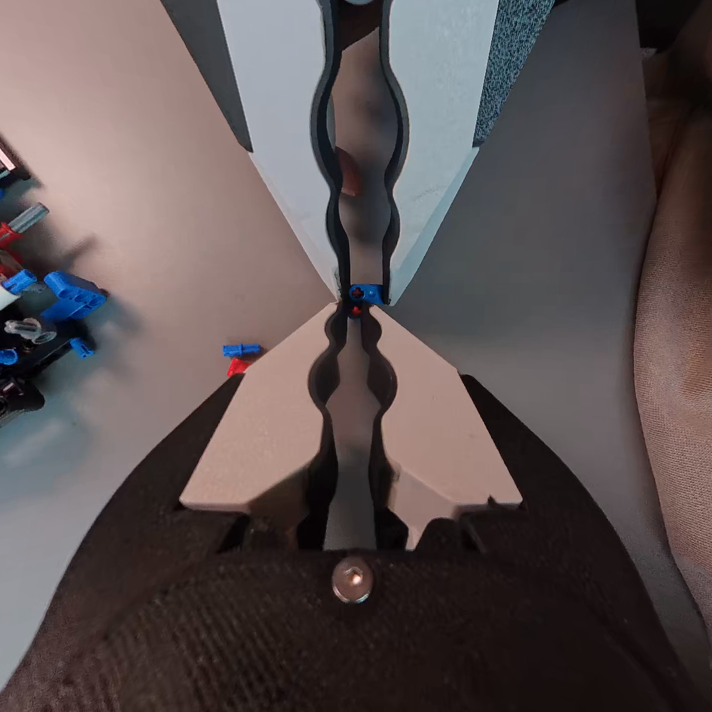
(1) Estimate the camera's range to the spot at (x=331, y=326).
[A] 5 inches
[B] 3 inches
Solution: [A]
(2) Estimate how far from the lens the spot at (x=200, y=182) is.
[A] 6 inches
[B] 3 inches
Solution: [A]
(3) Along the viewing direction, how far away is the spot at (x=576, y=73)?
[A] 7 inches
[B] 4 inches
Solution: [A]
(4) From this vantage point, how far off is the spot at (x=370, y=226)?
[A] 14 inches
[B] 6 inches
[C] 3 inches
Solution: [B]
